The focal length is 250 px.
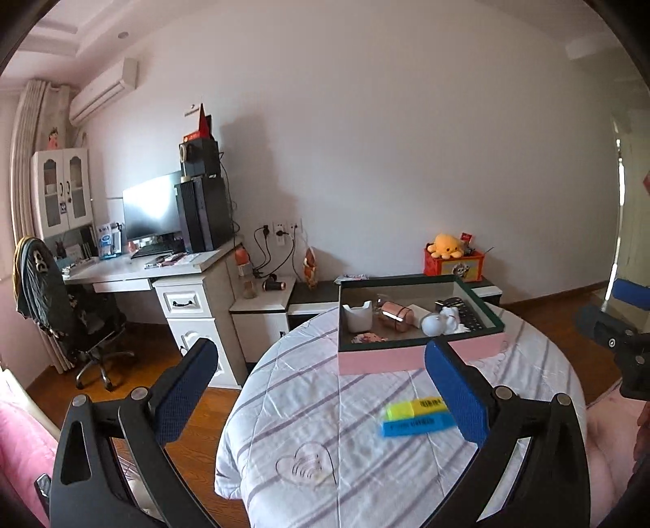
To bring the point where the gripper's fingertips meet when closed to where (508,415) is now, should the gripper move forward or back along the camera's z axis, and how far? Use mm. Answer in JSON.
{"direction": "back", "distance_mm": 81}

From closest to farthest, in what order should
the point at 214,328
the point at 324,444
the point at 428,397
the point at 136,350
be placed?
the point at 324,444, the point at 428,397, the point at 214,328, the point at 136,350

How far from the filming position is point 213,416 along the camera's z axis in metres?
1.009

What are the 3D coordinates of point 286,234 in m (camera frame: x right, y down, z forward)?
(-0.187, -0.191, 1.439)

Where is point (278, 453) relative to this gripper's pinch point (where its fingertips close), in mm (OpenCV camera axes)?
(-46, 181, 99)

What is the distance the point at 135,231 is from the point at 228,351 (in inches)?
40.69

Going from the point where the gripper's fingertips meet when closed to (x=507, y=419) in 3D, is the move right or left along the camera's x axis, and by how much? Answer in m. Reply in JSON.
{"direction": "right", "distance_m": 0.056}

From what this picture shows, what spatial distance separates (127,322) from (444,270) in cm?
257.1

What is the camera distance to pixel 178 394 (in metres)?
0.071

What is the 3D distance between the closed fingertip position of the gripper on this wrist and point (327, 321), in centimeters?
38.6

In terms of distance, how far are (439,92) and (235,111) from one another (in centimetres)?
125.4

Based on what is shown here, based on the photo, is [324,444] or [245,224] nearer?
[324,444]

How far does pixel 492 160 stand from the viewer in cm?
122.4

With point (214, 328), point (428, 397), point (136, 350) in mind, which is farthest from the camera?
point (136, 350)

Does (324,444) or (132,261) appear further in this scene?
(132,261)

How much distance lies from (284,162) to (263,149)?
151 mm

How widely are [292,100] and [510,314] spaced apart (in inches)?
56.53

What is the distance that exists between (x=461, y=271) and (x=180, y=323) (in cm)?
150.7

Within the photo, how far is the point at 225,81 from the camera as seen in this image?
1.167 meters

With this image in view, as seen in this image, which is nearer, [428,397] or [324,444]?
[324,444]

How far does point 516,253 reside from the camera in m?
1.397

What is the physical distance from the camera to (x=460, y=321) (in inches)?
15.70

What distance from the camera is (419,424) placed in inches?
9.32

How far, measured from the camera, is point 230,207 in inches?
55.68

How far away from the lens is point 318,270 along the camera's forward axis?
1514 millimetres

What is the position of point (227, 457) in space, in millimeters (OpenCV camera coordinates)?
(-129, 269, 261)

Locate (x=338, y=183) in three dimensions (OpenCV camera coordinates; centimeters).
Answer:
(11.1, -47.0, 134.6)
